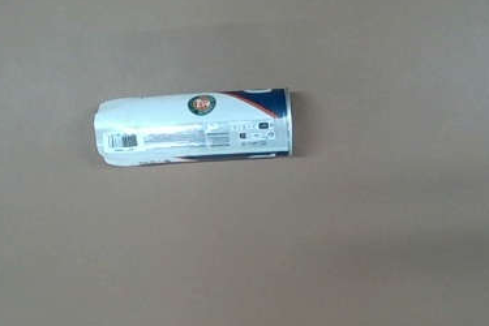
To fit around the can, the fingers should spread 2.8 inches.
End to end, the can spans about 8.1 inches.
